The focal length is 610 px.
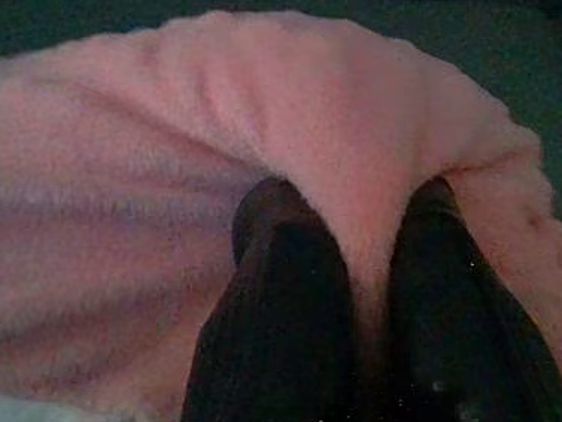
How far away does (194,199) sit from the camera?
101mm

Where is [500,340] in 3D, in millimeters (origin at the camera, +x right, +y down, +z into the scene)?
(22, 13, 63)

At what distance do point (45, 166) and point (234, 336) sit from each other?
5.5cm

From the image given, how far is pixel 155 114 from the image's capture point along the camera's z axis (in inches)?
4.00

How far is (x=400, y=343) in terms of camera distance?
67mm

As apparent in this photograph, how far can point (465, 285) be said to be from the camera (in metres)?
0.066

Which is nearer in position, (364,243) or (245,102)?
(364,243)

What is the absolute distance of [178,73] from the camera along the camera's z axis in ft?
0.339

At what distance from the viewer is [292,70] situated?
0.303ft

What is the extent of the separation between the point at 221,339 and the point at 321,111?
0.035 m

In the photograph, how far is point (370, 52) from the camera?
10.0 cm

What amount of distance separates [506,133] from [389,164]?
0.053 m

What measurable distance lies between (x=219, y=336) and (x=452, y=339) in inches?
0.95

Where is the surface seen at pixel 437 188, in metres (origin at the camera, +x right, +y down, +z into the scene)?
(0.022, -0.003, 0.083)

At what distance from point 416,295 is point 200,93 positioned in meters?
0.051

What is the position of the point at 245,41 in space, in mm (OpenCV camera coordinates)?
(-6, -29, 102)

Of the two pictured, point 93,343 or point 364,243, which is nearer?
point 364,243

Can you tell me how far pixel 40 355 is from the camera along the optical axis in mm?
94

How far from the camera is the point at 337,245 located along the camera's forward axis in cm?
7.1

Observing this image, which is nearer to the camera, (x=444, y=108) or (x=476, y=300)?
(x=476, y=300)

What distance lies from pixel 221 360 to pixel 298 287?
0.011m
